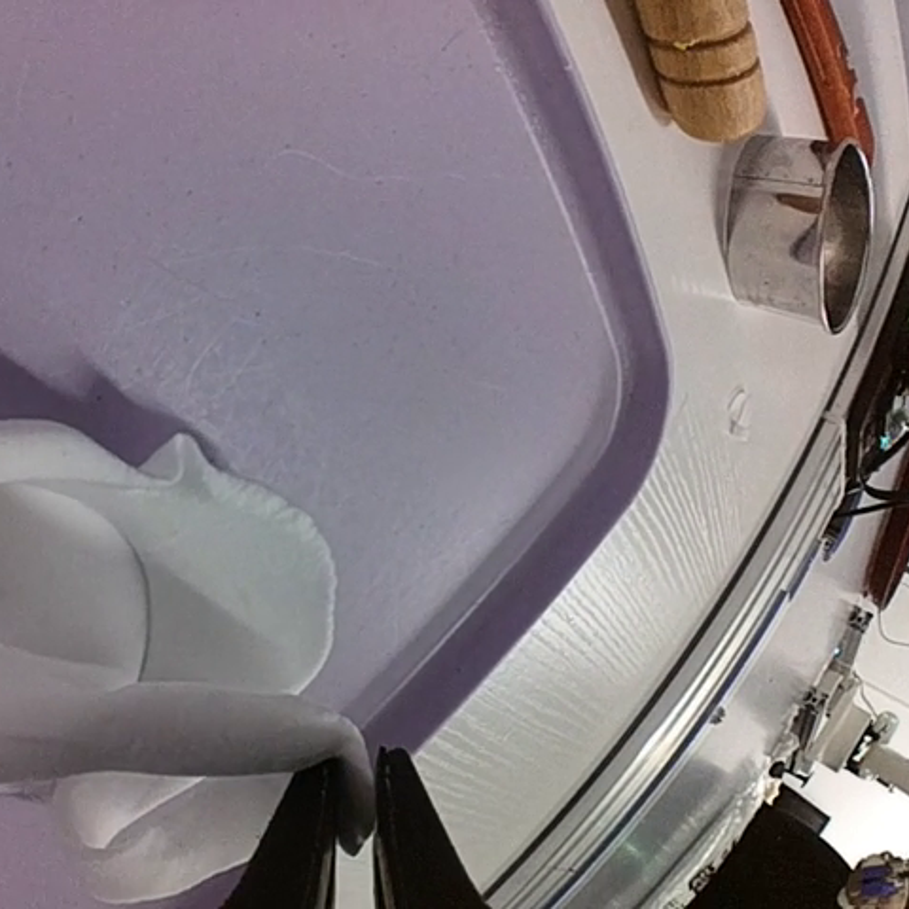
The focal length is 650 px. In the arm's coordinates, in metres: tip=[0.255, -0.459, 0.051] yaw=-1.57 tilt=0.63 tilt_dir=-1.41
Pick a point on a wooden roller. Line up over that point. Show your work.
Wooden roller: pixel (703, 38)
Spot straight below the gripper: (270, 667)
Offset right in the image ≈ 0.107 m
Offset up in the image ≈ 0.129 m
Image right, in the arm's axes = (cos(yaw), sin(yaw)) = (cos(-1.57), sin(-1.57)) = (0.001, -1.000)
Image up, in the arm's axes = (-sin(yaw), cos(yaw)) = (1.000, 0.001)
Move = offset right * image right + offset up * image up = 0.107 * (0.001, -1.000) + 0.129 * (1.000, 0.001) = (0.129, -0.107) m
New position = tip + move = (0.255, -0.459) + (0.129, -0.107) = (0.384, -0.566) m
Distance to move = sqrt(0.129^2 + (-0.107)^2) = 0.168 m
Lined up before the move (within 0.02 m)? 0.168 >= 0.02, so no
